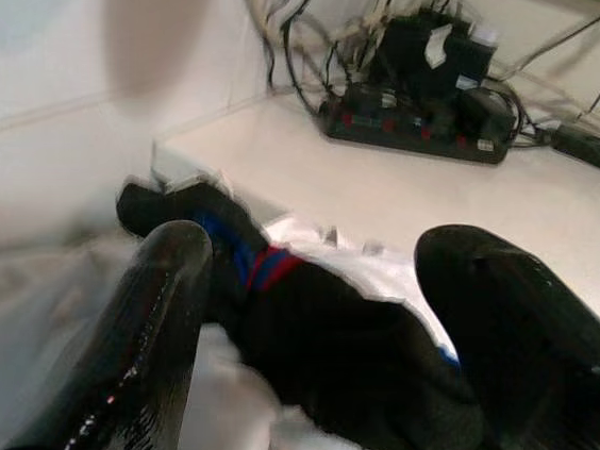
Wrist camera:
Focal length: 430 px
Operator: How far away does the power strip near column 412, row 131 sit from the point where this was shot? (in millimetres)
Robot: approximately 501 millimetres
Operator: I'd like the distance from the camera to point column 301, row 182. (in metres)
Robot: approximately 0.371 metres
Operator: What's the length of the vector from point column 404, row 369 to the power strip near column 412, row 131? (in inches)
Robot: approximately 16.9 inches
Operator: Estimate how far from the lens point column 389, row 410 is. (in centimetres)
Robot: approximately 11.3 centimetres
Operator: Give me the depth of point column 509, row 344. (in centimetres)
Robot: approximately 7.1 centimetres
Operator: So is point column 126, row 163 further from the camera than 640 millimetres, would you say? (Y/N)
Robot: N
